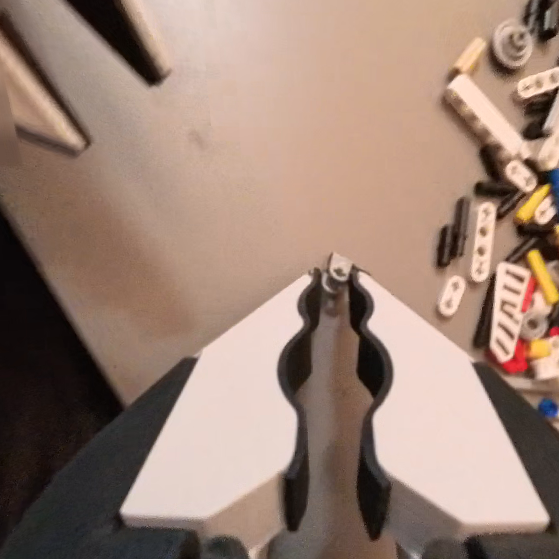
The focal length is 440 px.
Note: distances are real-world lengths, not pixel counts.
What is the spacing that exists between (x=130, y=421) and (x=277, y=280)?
85mm

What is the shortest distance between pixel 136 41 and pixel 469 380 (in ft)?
0.31

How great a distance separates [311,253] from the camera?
161 millimetres

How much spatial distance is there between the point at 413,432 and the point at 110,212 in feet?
0.39

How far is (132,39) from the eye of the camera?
9.6 centimetres

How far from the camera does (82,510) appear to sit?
0.07 metres

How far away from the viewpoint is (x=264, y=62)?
16.4 cm

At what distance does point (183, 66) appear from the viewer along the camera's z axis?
0.16 meters

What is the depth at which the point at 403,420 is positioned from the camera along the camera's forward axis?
0.07m

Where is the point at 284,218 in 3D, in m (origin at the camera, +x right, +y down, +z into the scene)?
(0.003, -0.021, 0.161)

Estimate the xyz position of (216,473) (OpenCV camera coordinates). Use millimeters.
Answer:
(-10, 32, 70)

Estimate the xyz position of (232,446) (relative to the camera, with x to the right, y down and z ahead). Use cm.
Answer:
(-0.8, 2.9, 7.4)

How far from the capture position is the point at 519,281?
0.17 metres

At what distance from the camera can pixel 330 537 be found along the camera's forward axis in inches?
6.02

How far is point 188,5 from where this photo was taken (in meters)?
0.16
